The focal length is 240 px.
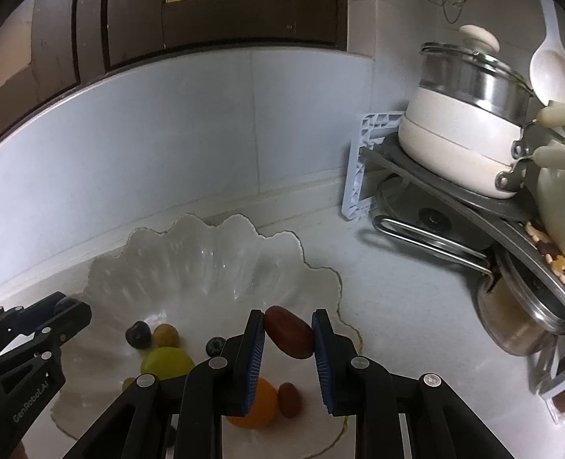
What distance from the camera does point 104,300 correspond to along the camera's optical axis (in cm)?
20.9

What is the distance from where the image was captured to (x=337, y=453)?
5.20 inches

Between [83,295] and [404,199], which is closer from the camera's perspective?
[83,295]

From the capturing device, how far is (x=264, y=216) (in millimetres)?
355

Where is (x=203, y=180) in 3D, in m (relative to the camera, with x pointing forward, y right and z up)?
(0.297, -0.101, 0.064)

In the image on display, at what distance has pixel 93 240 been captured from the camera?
260 millimetres

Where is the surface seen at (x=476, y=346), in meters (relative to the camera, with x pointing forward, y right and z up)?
(0.191, 0.226, -0.130)

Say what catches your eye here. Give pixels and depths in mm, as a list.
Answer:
- yellow-green fruit (165,361): 153 mm
- reddish-brown date (289,332): 103 mm
- lidded white pot (462,129): 172 mm
- dark berry (138,334): 192 mm
- dish rack (352,170): 303 mm
- blueberry (215,345): 196 mm

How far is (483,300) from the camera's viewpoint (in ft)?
0.704

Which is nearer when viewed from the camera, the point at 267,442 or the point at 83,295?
the point at 267,442

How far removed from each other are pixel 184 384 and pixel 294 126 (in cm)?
31.2

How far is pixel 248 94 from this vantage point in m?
0.255

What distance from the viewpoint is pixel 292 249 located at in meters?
0.232

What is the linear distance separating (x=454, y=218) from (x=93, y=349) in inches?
20.41

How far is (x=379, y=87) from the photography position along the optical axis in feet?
1.028

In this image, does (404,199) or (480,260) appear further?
(404,199)

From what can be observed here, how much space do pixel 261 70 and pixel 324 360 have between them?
29.0 cm

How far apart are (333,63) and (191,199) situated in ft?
0.866
